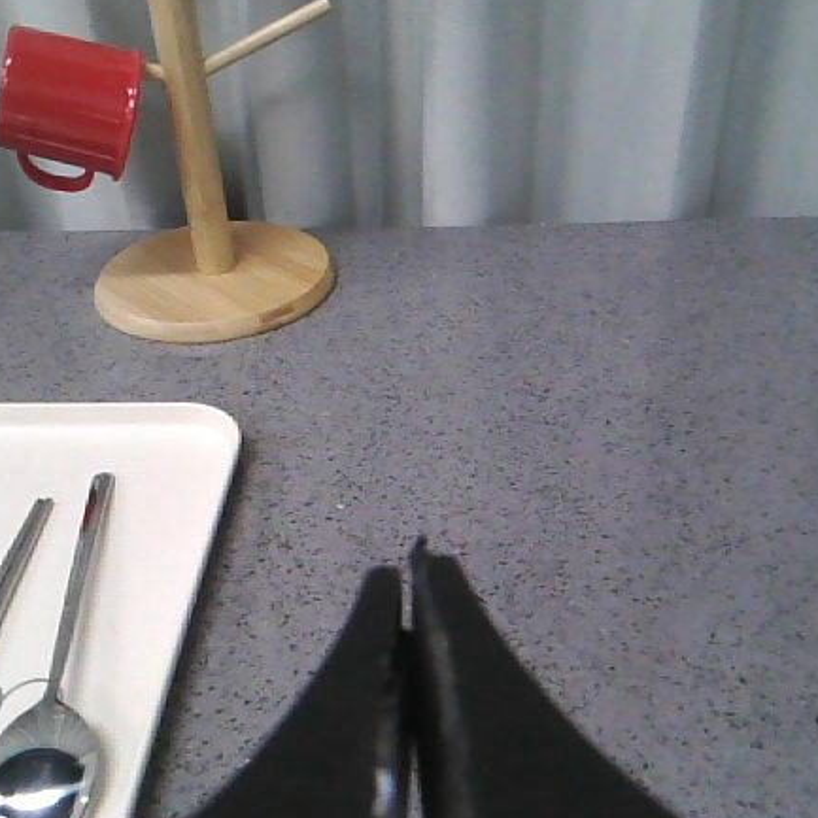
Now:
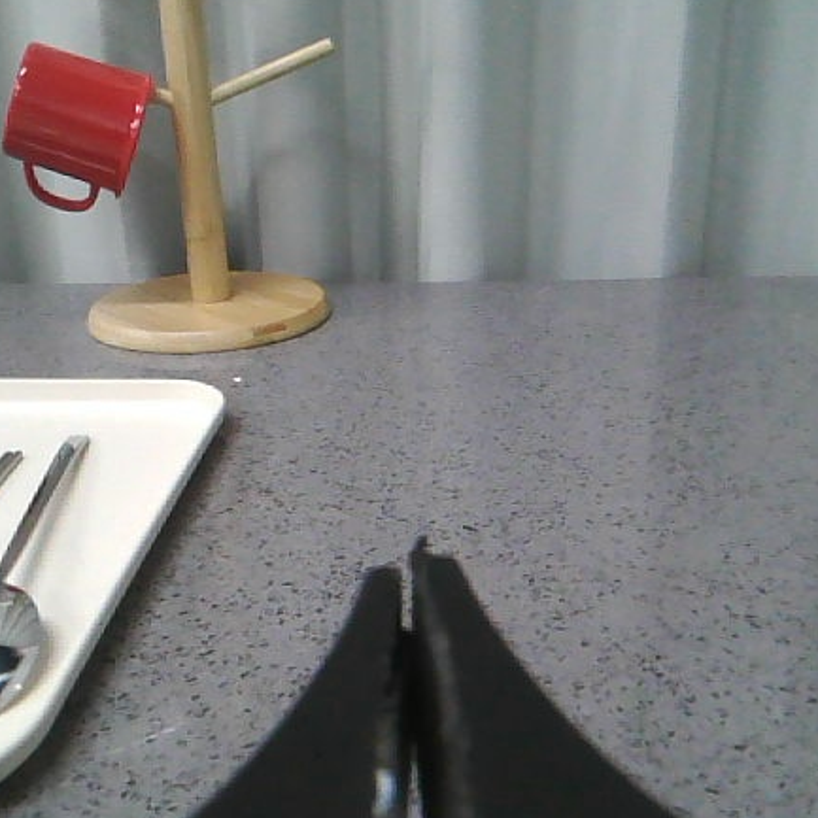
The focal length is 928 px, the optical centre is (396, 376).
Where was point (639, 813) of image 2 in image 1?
on the gripper
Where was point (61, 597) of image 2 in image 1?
[109, 695]
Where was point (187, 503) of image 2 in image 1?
[214, 563]
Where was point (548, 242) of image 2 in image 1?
[556, 180]
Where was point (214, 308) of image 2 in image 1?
[219, 283]
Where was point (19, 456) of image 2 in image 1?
[51, 503]
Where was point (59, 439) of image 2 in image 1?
[86, 478]
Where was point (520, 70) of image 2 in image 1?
[529, 4]
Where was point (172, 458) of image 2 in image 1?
[195, 502]
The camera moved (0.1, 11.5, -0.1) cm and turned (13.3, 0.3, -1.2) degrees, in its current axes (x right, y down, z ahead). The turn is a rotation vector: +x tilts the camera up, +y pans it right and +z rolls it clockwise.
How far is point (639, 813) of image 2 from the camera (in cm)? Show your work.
Same point in image 1: it moves with the camera, so can't triangulate
Depth by eye: about 6.4 cm
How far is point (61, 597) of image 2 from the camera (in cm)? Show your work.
Same point in image 1: (109, 695)
Lens distortion: small
Without the rotation = (109, 695) rotated by (-13.3, -0.3, 1.2) degrees = (60, 956)
Parallax in y = 956 - 597 = 359 px
Pixels from centre = 956 - 376 = 580 px
Depth = (focal length * move down - pixels from centre * move ahead) / parallax = (928 * 11.5 - 580 * (-0.1)) / 359 = (10672 - (-58)) / 359 = 10730 / 359 = 29.9 cm
